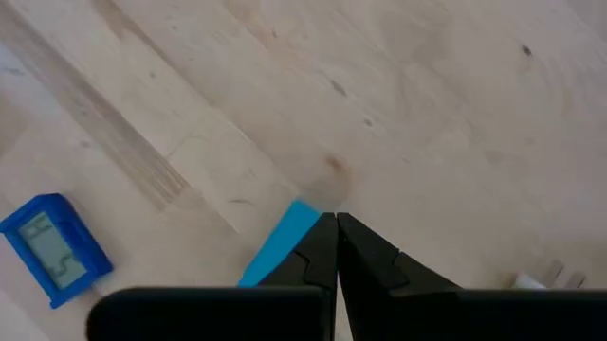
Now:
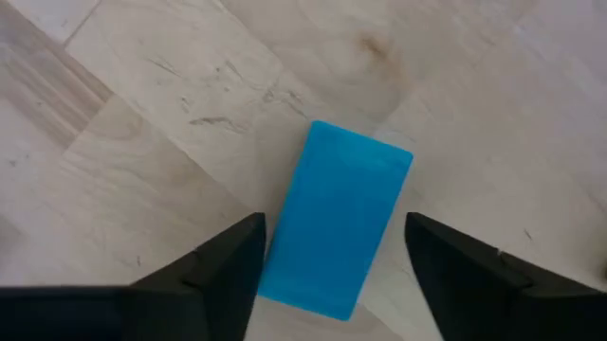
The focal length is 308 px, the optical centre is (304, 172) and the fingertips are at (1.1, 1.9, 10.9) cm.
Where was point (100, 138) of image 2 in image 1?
[178, 208]
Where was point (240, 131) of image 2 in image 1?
[254, 207]
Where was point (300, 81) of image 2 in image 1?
[289, 181]
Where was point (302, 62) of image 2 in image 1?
[291, 170]
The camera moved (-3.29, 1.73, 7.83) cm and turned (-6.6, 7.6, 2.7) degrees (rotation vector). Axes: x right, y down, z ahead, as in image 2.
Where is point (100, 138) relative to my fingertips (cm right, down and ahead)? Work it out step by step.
Match in image 1: (178, 208)
Lens distortion: small
Corrected for the turn = (178, 208) rotated by (6.6, -7.6, -2.7) degrees = (130, 181)
Disparity in y = 181 − 138 = 43 px
Pixels from centre = 181 − 172 = 9 px
Depth = (focal length × move down − pixels from centre × move ahead) / disparity = (308 × 1.73 − 9 × 7.83) / 43 = (532.84 − 70.47) / 43 = 462.37 / 43 = 10.8 cm
Right of the camera = (x − centre x) × depth / focal length = (100 − 304) × 10.8 / 308 = -7.2 cm
Down from the camera = (y − centre y) × depth / focal length = (138 − 172) × 10.8 / 308 = -1.2 cm
From the fingertips = (right, down, depth) − fingertips = (-7.2, -1.2, 10.8) − (1.1, 1.9, 10.9) = (-8.3, -3.1, -0.1) cm
Between the fingers? no
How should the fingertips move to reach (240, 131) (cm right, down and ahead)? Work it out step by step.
Match in image 1: (254, 207)
Lens distortion: small
Corrected for the turn = (254, 207) rotated by (6.6, -7.6, -2.7) degrees = (212, 175)
Disparity in y = 175 − 131 = 44 px
Pixels from centre = 175 − 172 = 3 px
Depth = (focal length × move down − pixels from centre × move ahead) / disparity = (308 × 1.73 − 3 × 7.83) / 44 = (532.84 − 23.49) / 44 = 509.35 / 44 = 11.6 cm
Right of the camera = (x − centre x) × depth / focal length = (240 − 304) × 11.6 / 308 = -2.4 cm
Down from the camera = (y − centre y) × depth / focal length = (131 − 172) × 11.6 / 308 = -1.5 cm
From the fingertips = (right, down, depth) − fingertips = (-2.4, -1.5, 11.6) − (1.1, 1.9, 10.9) = (-3.5, -3.4, 0.7) cm
Between the fingers? no
